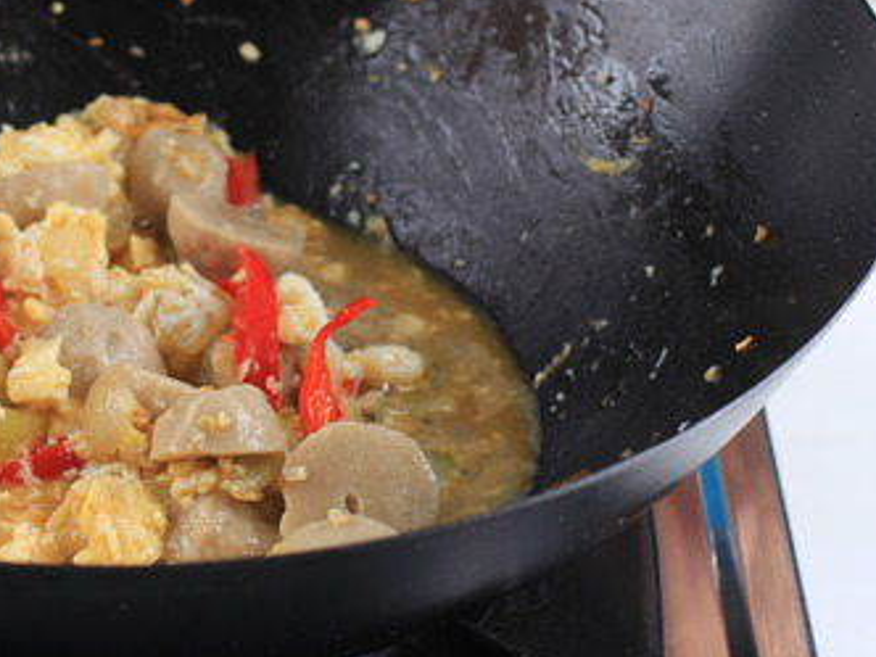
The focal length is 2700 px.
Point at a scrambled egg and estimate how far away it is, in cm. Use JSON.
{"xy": [109, 521], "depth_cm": 49.2}
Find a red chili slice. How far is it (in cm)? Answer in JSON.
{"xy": [257, 328], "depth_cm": 55.0}
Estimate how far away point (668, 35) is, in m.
0.545
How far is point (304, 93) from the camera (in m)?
0.606
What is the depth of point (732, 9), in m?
0.527
